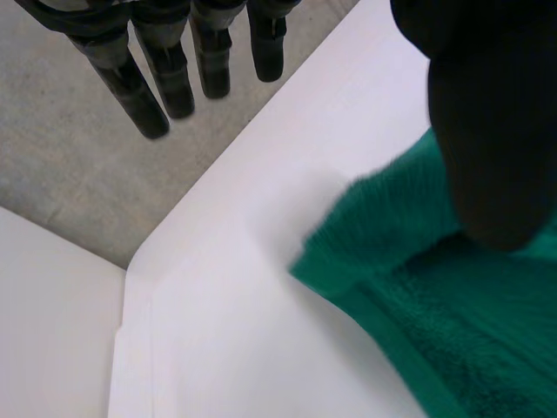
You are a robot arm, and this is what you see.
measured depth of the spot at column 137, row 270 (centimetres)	54
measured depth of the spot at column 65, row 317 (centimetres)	42
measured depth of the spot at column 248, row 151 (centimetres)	51
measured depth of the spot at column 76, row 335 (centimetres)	41
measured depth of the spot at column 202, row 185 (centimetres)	55
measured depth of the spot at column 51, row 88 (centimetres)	46
